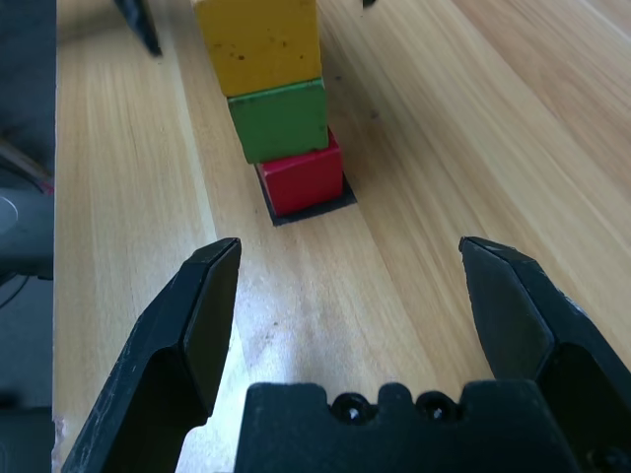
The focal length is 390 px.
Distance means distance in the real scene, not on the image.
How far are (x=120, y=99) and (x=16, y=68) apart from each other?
5.831ft

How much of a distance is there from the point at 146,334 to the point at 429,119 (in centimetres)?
21.7

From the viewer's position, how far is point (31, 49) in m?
1.625

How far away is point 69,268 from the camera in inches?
8.17

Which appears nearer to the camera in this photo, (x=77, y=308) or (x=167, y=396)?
(x=167, y=396)

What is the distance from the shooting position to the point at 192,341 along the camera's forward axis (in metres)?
0.083

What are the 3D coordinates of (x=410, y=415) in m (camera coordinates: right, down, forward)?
(0.015, 0.028, 0.059)

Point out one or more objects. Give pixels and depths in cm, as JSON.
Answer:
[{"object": "green block", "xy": [285, 117], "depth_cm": 16.3}, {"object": "yellow block", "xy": [258, 44], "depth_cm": 13.6}, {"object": "red block", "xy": [303, 177], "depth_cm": 19.2}]

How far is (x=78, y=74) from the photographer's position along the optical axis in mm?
285

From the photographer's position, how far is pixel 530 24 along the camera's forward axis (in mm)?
282

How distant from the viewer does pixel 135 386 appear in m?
0.070

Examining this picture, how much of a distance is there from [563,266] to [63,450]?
24.4cm

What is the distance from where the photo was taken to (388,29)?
11.40 inches

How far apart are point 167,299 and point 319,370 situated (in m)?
0.104

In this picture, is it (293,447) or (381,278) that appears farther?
(381,278)

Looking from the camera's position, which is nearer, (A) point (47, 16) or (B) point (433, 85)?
(B) point (433, 85)

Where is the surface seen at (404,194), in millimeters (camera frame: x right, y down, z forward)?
(53, -23, 217)

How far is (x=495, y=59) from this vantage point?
26.6 centimetres
